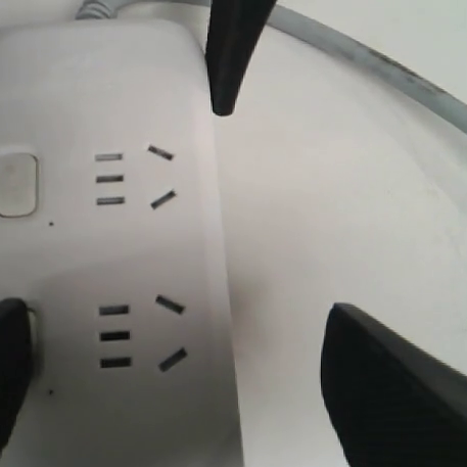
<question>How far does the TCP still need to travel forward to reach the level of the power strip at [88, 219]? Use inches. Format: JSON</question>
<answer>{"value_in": 0.5}</answer>
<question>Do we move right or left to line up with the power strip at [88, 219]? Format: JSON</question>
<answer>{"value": "left"}</answer>
